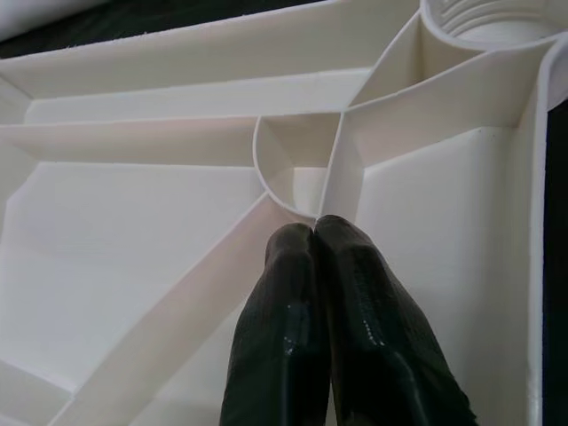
I want to know how far the point at (280, 74) is from the camera. [cm] Reply in plain English. -> Somewhere near 17.9 cm.
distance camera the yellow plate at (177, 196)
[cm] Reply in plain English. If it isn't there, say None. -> None
Find the distance between the threaded corner socket at (498, 19) and the camera. [cm] Reply in plain English. If it isn't there, say None. -> 13.6 cm from the camera.
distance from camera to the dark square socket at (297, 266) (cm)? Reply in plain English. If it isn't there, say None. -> None
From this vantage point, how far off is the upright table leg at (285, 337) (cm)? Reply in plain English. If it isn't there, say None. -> None
Give me the range from the camera to the point at (409, 226). [cm] Reply in plain English. -> The point at (409, 226) sits about 12.2 cm away.
